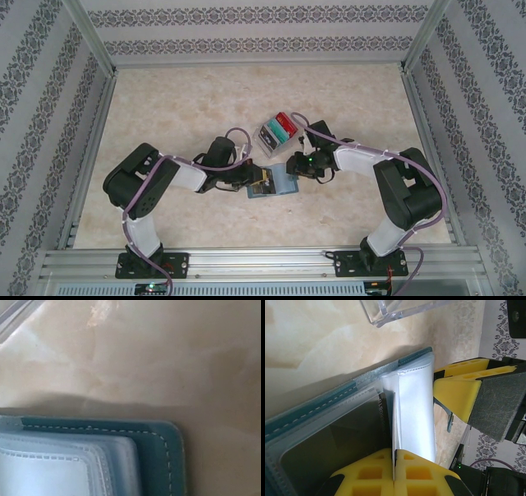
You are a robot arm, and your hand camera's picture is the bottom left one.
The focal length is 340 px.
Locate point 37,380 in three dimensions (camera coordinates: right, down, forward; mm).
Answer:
(-30, -6, 114)

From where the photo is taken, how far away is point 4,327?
0.118m

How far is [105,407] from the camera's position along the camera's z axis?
10.1 centimetres

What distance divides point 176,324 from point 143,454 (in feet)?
0.113

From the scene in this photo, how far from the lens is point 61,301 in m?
0.103

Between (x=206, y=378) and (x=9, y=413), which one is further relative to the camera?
(x=9, y=413)

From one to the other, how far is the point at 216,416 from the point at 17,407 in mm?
72

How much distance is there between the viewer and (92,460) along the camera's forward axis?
9.6 cm

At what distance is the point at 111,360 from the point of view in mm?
97

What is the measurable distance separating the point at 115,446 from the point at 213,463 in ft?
0.086

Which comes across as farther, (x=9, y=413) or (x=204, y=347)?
(x=9, y=413)

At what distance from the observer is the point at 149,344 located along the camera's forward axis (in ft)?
0.293

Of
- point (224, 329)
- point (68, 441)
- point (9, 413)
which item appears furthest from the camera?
point (9, 413)

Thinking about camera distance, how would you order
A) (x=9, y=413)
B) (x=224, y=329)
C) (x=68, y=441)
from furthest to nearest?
(x=9, y=413) > (x=68, y=441) > (x=224, y=329)

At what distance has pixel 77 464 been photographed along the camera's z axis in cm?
9.9

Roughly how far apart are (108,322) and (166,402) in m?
0.027

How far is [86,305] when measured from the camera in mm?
98

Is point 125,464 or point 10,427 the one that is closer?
point 125,464

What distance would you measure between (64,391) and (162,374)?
0.035 meters

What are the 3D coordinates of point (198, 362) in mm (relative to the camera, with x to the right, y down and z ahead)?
(17, -9, 83)

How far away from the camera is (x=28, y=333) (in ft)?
0.369

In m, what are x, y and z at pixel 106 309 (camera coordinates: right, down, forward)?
(-0.006, -0.024, 0.095)
